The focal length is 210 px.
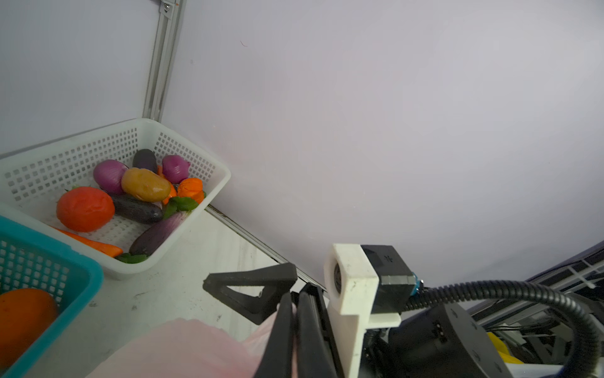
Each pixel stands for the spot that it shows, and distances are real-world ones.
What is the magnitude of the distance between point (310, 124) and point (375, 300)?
1.365 ft

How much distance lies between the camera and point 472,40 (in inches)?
14.15

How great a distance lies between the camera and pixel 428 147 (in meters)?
0.446

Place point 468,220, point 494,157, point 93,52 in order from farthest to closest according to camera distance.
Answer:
point 468,220 → point 494,157 → point 93,52

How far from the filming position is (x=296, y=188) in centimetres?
56.8

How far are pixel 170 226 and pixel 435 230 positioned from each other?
61.1 cm

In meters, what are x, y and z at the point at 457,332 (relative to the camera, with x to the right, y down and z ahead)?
(0.116, 0.098, 0.152)

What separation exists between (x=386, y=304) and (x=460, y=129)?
432mm

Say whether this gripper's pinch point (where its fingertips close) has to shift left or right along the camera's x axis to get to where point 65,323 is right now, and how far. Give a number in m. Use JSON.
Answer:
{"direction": "left", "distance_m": 0.257}

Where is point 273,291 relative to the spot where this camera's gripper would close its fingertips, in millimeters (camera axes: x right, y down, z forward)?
(-21, 40, 104)

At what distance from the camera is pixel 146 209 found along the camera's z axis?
44.1 cm

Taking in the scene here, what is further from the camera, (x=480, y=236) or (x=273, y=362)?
(x=480, y=236)

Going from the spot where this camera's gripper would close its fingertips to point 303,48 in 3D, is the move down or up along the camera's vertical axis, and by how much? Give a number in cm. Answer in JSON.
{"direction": "up", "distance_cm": 31.2}

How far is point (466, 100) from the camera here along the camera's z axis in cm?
39.6

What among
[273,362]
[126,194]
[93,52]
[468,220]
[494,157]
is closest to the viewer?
[273,362]

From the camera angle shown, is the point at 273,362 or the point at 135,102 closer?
the point at 273,362

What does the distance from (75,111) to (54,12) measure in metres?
0.164

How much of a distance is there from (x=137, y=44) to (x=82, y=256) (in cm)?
40.4

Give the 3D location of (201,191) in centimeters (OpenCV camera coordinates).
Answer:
(-24.1, 1.2, 53.9)

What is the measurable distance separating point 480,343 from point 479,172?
0.392 meters

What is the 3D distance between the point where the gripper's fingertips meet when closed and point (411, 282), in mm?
72

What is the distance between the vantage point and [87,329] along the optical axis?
0.318 m

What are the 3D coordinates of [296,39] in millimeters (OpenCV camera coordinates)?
(0, -276, 428)

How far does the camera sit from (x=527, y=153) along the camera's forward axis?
0.405m

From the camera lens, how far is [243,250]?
561 mm

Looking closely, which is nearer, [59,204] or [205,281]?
[205,281]

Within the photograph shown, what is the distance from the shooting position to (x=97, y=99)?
436mm
